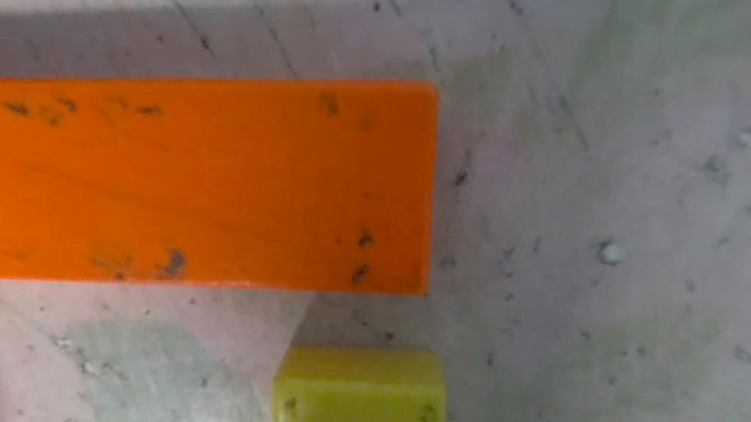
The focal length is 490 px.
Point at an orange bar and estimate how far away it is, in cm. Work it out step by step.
Location: (141, 186)
Endpoints: (129, 282), (136, 80)
Size in the image = sqrt((136 - 129)^2 + (282 - 80)^2) = 202 px
True size: about 2.9 cm
Distance from the camera = focal length * true size / size in the image = 490 * 2.9 / 202 = 7.0 cm
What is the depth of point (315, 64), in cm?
8.1
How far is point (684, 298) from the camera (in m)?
0.087
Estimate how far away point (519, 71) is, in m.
0.079
